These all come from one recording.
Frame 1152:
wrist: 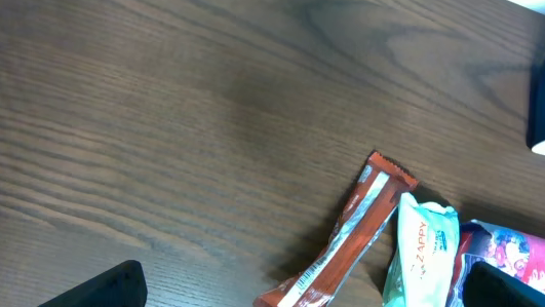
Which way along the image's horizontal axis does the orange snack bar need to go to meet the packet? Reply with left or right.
Right
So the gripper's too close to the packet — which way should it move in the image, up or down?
Up
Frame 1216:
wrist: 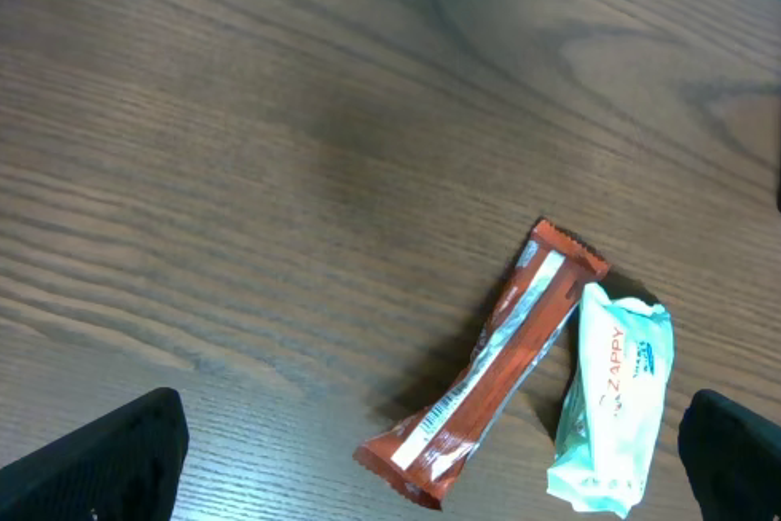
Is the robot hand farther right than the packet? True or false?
False
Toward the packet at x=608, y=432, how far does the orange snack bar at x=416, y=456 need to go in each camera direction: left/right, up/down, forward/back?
9.7 centimeters right / 0.8 centimeters up / 0.9 centimeters forward
